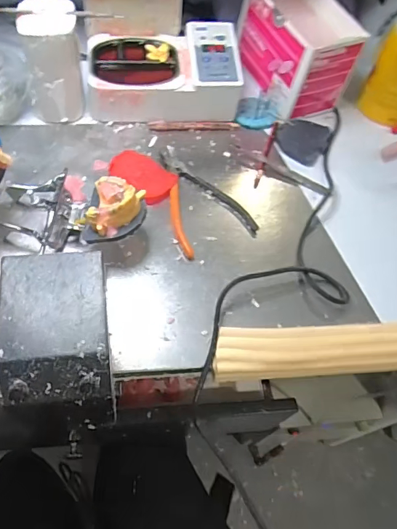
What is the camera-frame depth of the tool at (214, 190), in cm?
51.1
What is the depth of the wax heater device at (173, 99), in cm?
56.4
